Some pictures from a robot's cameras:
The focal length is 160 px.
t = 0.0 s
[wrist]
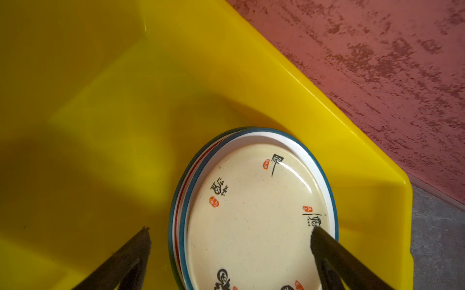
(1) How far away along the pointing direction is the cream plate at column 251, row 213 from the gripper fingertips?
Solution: 5.8 centimetres.
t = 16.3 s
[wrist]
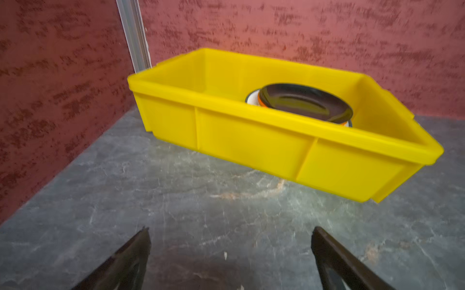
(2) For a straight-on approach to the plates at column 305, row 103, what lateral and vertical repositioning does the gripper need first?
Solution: Right by 14.3 centimetres; up by 1.5 centimetres.
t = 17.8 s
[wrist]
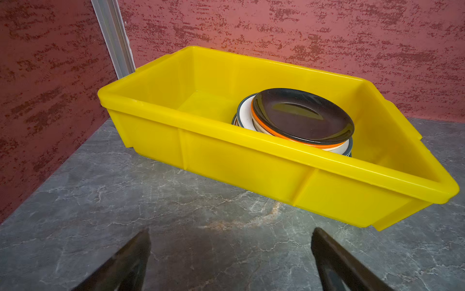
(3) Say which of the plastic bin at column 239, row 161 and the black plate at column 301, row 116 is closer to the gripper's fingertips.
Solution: The plastic bin.
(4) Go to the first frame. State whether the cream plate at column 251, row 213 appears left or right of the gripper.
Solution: Right.
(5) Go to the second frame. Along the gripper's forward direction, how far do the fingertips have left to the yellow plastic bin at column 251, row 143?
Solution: 13.3 centimetres.
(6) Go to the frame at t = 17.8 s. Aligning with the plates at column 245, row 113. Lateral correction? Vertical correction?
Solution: Right by 2.8 centimetres; up by 0.7 centimetres.
